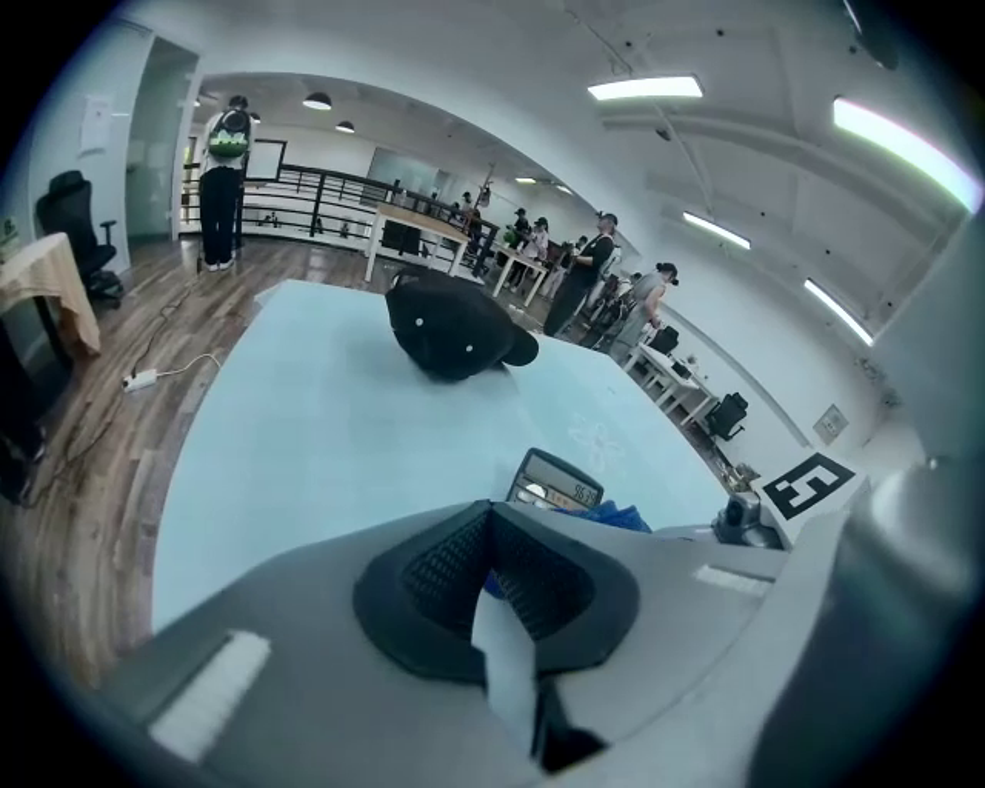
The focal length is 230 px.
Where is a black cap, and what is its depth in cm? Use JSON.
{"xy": [450, 327], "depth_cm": 27.0}
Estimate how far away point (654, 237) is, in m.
4.120
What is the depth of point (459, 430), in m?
0.304
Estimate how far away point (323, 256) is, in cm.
220.2
